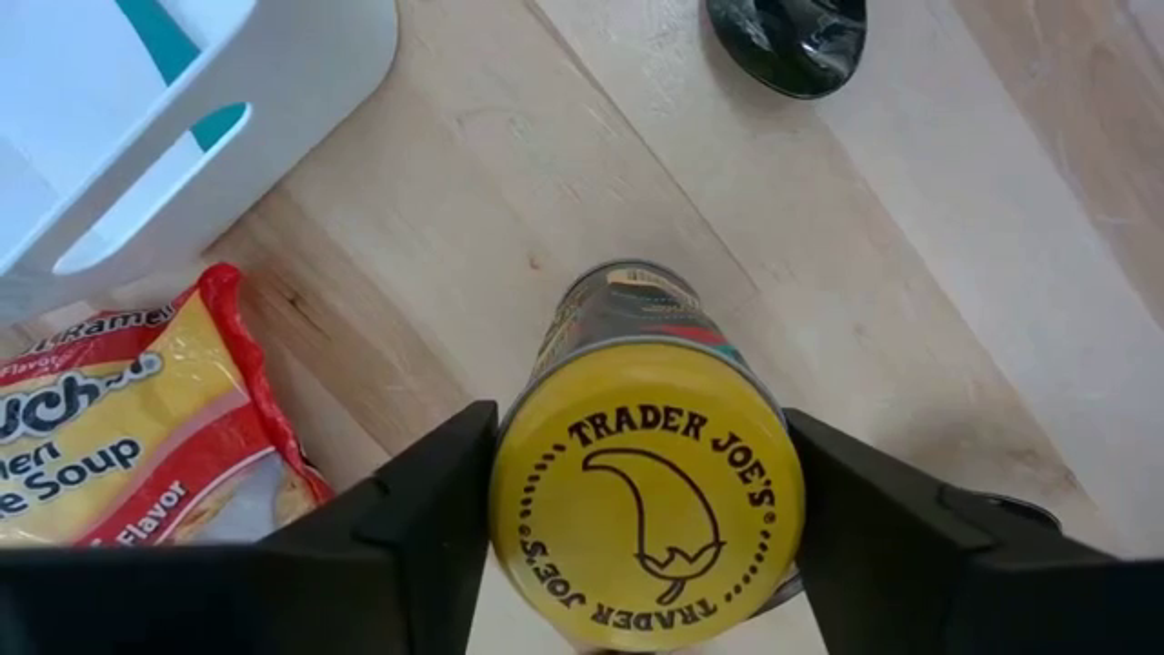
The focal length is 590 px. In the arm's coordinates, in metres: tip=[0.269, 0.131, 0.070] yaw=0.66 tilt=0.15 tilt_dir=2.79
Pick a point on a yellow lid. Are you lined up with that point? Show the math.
Yellow lid: at (641, 501)
Going straight down, the gripper lands at: (639, 428)
Gap right in the image ~ 0.000 m
Gap up in the image ~ 0.000 m
Image right, in the arm's axes = (cos(yaw), sin(yaw)) = (cos(0.66), sin(0.66)) = (0.790, 0.613)
Image up, in the arm's axes = (-sin(yaw), cos(yaw)) = (-0.613, 0.790)
Move = gap right * image right + gap up * image up = 0.000 * (0.790, 0.613) + 0.000 * (-0.613, 0.790) = (0.000, 0.000) m
Goal = tip + move = (0.269, 0.131) + (0.000, 0.000) = (0.269, 0.131) m
Distance to move = sqrt(0.000**2 + 0.000**2) = 0.000 m
Lined up (within 0.02 m)? 0.000 < 0.02, so yes
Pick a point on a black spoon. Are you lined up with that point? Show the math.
Black spoon: at (784, 42)
Going straight down, the gripper lands at: (639, 428)
Gap right in the image ~ 0.035 m
Gap up in the image ~ 0.079 m
Image right, in the arm's axes = (cos(yaw), sin(yaw)) = (cos(0.66), sin(0.66)) = (0.790, 0.613)
Image up, in the arm's axes = (-sin(yaw), cos(yaw)) = (-0.613, 0.790)
Move = gap right * image right + gap up * image up = 0.035 * (0.790, 0.613) + 0.079 * (-0.613, 0.790) = (-0.021, 0.084) m
Goal = tip + move = (0.269, 0.131) + (-0.021, 0.084) = (0.248, 0.215) m
Distance to move = sqrt((-0.021)**2 + 0.084**2) = 0.087 m
Lined up (within 0.02 m)? 0.087 >= 0.02, so no
